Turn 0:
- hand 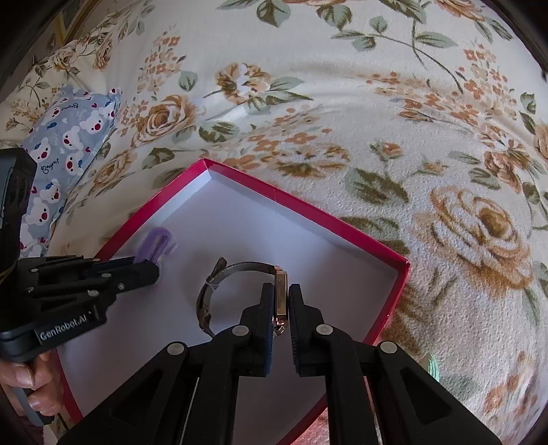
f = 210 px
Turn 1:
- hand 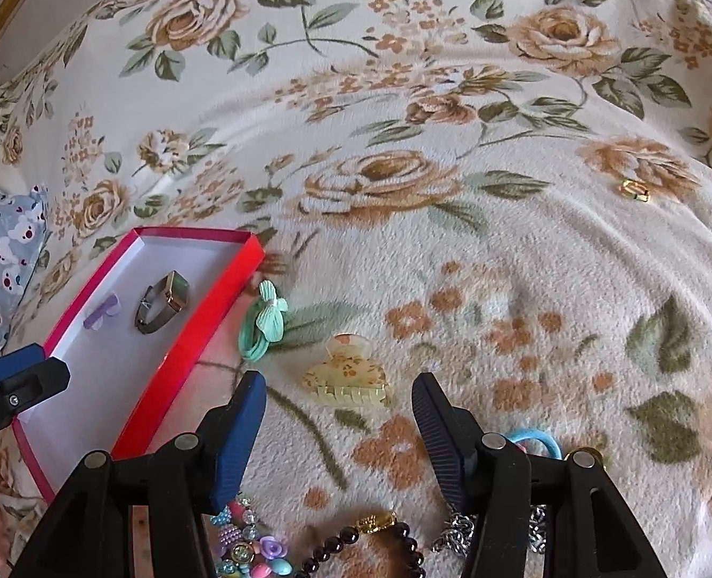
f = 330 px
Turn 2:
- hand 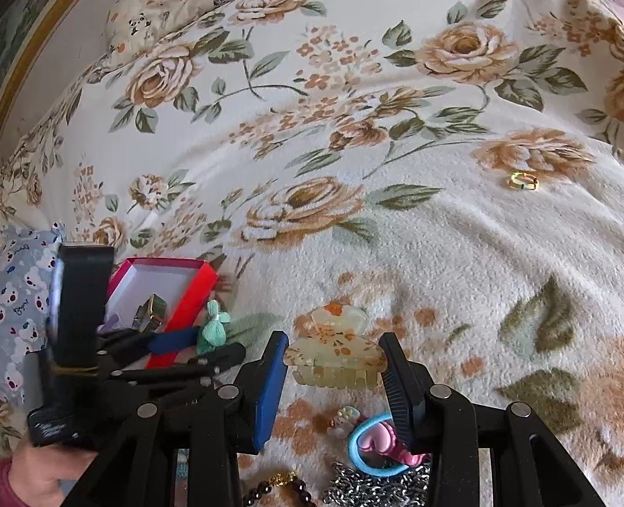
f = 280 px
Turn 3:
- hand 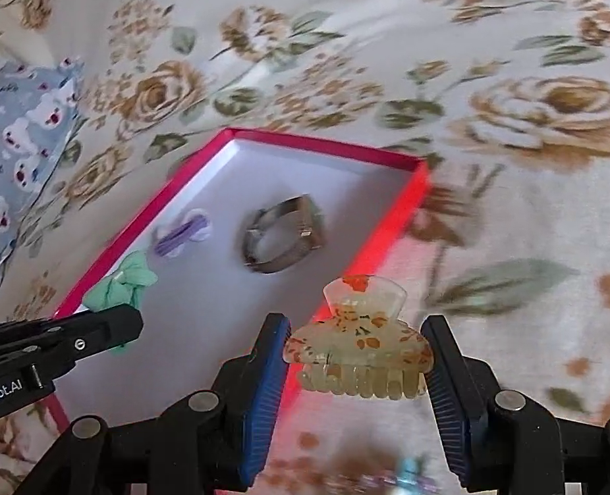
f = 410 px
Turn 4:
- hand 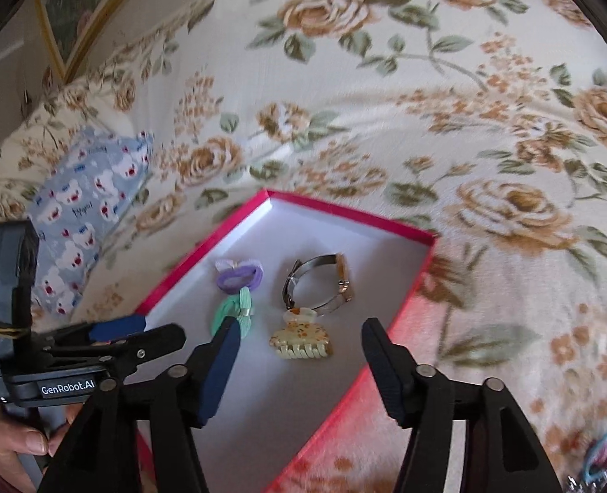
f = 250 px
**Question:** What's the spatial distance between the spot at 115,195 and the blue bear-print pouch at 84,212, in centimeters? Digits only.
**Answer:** 10.5

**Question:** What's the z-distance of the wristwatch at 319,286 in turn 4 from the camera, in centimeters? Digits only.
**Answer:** 21.8

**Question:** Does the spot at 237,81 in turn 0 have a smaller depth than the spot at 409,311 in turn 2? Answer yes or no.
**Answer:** No.

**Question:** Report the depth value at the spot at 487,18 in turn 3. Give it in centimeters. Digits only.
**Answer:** 34.9

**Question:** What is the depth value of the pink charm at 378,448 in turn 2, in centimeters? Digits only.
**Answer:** 11.4

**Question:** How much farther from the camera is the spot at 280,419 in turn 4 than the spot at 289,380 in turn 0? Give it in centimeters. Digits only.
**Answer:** 4.0

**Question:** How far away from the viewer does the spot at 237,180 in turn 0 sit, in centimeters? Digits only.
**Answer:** 18.9

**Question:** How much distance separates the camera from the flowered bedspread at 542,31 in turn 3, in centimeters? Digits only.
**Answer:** 30.4

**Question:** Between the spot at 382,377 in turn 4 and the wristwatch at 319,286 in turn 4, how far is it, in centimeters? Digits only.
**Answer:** 13.9

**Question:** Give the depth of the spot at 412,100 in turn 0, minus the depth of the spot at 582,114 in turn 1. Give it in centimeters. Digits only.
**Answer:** -5.0

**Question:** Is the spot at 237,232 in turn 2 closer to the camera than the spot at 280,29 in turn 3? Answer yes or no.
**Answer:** Yes.

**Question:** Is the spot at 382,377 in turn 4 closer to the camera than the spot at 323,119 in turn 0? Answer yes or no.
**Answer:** Yes.

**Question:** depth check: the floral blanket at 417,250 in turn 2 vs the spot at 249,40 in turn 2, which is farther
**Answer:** spot at 249,40 in turn 2

